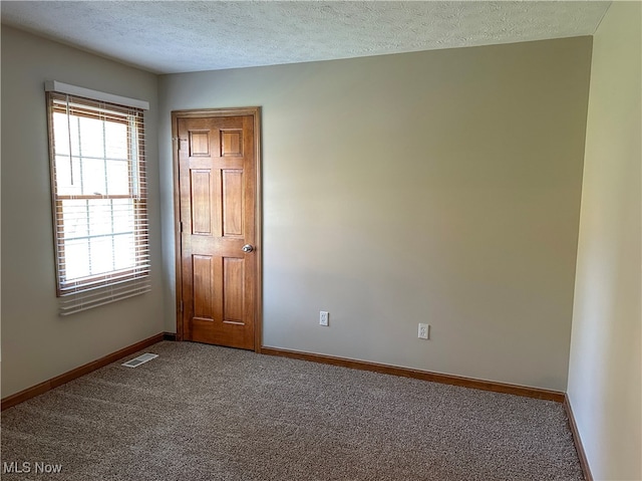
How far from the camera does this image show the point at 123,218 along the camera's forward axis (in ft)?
12.3

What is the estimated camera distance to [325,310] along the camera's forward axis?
3717mm

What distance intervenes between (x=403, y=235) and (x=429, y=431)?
135 centimetres

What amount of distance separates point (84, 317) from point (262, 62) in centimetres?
238

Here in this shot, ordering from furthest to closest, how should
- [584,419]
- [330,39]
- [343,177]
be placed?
[343,177]
[330,39]
[584,419]

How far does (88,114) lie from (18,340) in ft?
5.40

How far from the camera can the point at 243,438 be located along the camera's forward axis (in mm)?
2623

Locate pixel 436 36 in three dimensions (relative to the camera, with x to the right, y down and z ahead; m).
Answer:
(0.73, -1.28, 2.88)

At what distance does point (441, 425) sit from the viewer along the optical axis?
2807 millimetres

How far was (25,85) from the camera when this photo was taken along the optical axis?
9.58 feet

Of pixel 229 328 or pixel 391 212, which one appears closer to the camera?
pixel 391 212

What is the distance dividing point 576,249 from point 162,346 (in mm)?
3393

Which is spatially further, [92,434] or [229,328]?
[229,328]

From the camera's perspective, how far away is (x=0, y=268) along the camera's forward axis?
282 cm

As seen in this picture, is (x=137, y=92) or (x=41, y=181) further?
(x=137, y=92)

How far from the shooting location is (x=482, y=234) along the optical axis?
3180 millimetres

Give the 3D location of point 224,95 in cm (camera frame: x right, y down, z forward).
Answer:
(-81, -121, 383)

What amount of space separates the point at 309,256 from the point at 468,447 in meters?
1.79

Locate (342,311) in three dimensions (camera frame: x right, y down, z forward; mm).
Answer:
(172, 569, 3658)

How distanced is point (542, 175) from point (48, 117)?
330 cm

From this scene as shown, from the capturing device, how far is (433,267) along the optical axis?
10.9ft

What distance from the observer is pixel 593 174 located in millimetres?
2656

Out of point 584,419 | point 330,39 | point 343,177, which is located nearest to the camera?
point 584,419
